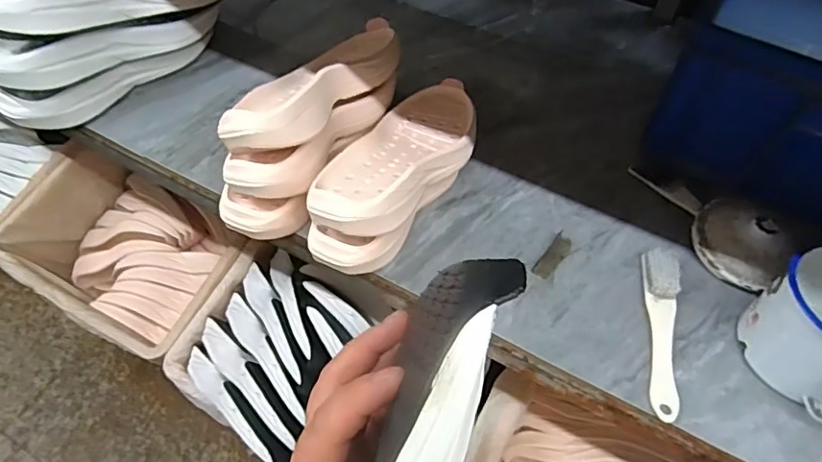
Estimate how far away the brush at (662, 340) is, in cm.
48.7
